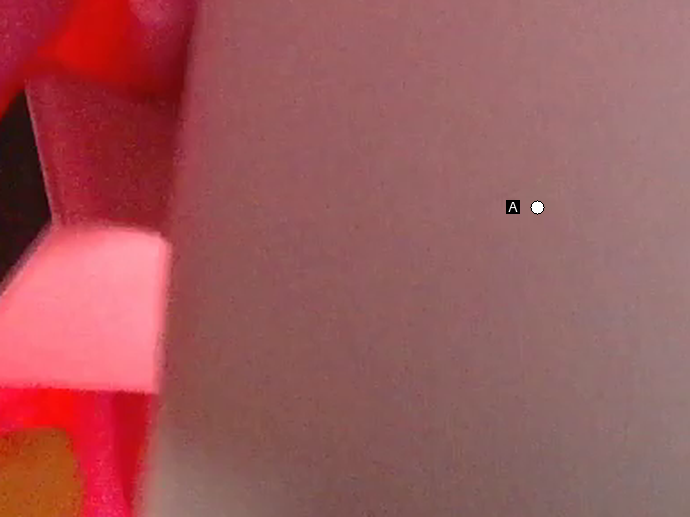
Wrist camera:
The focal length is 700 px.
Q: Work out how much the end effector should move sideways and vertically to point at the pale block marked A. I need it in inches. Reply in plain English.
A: To face the pale block marked A head-on, the hand should translate 0.5 inches right and 1.6 inches up.
